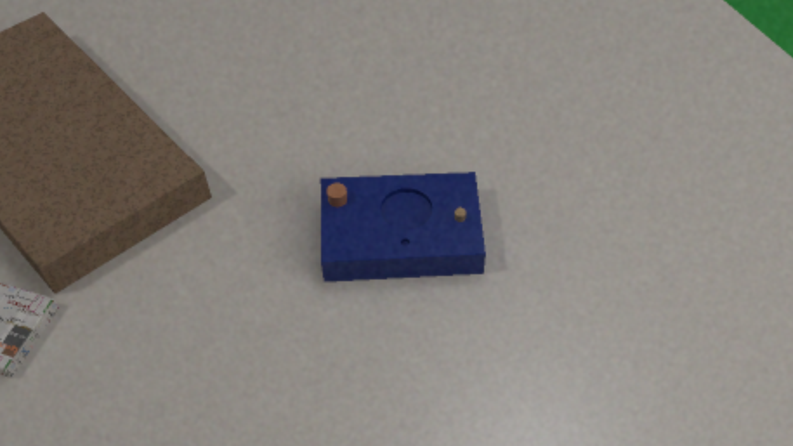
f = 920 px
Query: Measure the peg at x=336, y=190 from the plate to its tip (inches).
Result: 0.4in
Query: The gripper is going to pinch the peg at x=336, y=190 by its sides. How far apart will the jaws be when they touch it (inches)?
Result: 0.6in
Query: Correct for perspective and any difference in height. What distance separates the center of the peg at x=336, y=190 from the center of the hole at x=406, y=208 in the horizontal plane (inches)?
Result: 2.1in
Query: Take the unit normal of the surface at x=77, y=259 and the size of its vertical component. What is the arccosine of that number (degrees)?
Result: 89 degrees
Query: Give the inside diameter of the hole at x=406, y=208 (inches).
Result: 1.6in
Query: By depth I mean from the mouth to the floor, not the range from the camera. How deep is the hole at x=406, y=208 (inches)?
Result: 0.2in
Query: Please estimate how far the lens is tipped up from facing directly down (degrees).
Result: 37 degrees
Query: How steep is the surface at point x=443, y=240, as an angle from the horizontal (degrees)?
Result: 0 degrees
